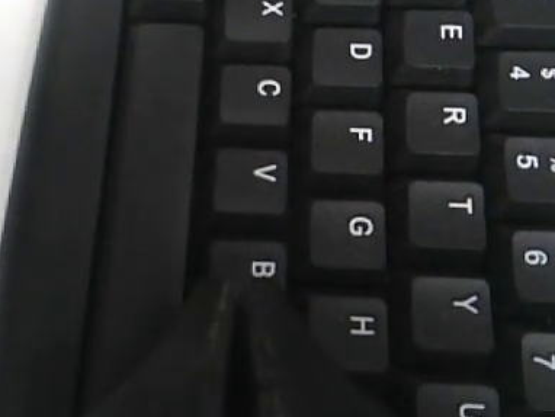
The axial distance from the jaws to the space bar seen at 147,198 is 0.031 m.
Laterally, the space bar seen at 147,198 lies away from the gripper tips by 0.017 m left.
